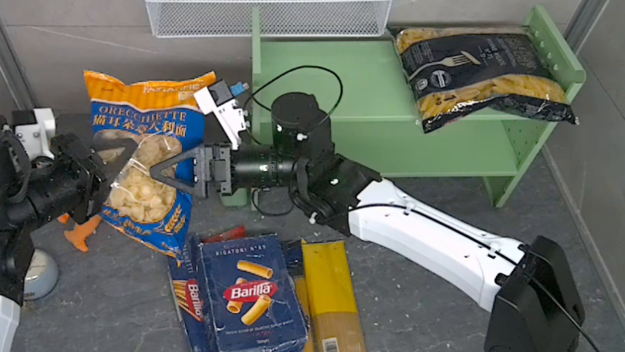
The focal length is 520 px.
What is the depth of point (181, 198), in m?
0.68
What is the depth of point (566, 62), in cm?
81.7
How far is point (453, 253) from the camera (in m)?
0.53
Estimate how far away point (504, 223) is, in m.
1.04
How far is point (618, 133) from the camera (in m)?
0.99
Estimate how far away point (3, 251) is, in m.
0.46
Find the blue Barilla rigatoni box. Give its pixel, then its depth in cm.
(256, 306), 83.6 cm
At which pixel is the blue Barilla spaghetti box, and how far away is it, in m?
(222, 265), 0.876 m
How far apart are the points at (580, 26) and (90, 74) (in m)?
0.96
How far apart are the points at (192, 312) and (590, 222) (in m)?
0.84
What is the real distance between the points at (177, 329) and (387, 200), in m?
0.48
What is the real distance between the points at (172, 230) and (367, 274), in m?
0.45
